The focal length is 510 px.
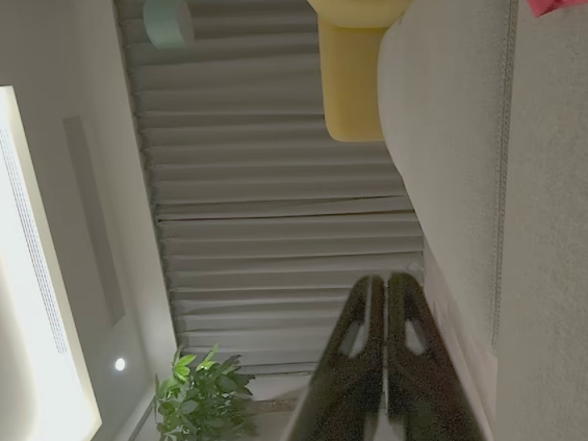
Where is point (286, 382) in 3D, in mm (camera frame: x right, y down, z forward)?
(-58, 1332, 4221)

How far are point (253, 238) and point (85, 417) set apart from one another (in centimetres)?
165.0

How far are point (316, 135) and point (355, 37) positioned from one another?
1.16 m

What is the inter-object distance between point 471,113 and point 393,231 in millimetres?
3366

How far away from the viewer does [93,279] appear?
3.83m

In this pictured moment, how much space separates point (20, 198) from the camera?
321.4cm

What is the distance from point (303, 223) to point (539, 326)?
3685mm

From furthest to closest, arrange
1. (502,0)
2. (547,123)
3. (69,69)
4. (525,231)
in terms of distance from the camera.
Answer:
(69,69)
(502,0)
(525,231)
(547,123)

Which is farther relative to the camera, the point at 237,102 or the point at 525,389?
the point at 237,102

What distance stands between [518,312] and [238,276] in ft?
12.76

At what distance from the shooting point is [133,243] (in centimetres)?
415.0

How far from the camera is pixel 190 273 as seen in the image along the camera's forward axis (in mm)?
4226

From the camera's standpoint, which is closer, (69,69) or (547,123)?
(547,123)

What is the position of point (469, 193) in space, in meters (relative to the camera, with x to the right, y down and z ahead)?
(0.219, -0.034, 0.621)

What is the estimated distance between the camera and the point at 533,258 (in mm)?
312

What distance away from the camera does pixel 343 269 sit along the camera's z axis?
402.6 cm

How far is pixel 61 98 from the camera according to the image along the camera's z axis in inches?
140.42

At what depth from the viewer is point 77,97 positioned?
3.75m

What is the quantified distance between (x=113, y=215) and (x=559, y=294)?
4.10 m

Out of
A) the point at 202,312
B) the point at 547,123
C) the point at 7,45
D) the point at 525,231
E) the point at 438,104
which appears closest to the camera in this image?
the point at 547,123

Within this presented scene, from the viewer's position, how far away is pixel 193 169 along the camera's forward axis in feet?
13.07

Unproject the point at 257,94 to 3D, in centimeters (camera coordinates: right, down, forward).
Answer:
(-24.2, -88.5, 376.3)
